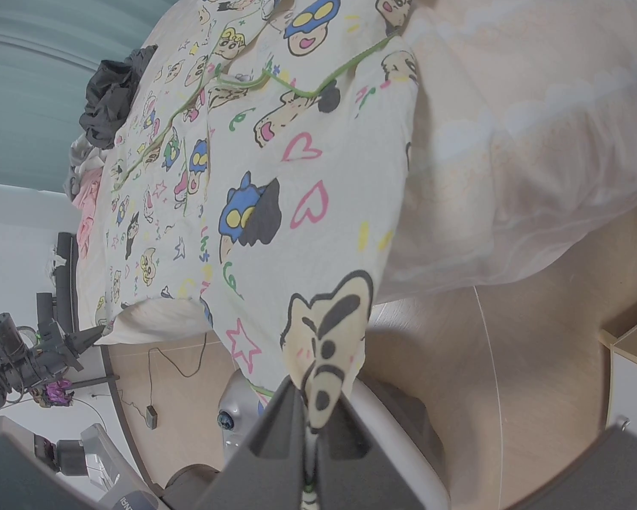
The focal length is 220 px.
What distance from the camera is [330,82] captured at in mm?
102

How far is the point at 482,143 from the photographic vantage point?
0.09 metres

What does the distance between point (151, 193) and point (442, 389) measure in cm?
63.2

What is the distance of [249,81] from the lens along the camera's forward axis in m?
0.14

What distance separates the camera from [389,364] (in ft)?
1.56

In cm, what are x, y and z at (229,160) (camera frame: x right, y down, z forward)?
(-5.9, -6.3, 13.4)

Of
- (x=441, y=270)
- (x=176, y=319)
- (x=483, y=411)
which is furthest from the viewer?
(x=483, y=411)

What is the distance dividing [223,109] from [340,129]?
10.9cm

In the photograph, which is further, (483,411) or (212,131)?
(483,411)

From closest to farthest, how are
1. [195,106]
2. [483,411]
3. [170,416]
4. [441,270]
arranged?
[441,270] → [195,106] → [483,411] → [170,416]

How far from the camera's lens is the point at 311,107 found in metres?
0.11

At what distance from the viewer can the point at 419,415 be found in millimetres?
362

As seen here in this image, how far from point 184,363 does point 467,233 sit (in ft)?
4.05

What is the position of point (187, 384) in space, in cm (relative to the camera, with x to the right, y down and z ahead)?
(-65.4, 65.7, 90.6)

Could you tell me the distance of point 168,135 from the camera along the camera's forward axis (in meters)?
0.21

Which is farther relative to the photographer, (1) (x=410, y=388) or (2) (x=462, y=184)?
(1) (x=410, y=388)

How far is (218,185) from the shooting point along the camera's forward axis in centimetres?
13.7

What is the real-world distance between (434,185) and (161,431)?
199.4 cm

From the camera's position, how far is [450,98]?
93mm

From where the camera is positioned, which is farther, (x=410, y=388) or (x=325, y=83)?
(x=410, y=388)

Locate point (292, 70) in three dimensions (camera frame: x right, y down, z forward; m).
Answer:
(-0.014, -0.117, 0.115)

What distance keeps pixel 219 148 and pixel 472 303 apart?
0.51 m

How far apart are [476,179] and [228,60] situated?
0.24 m
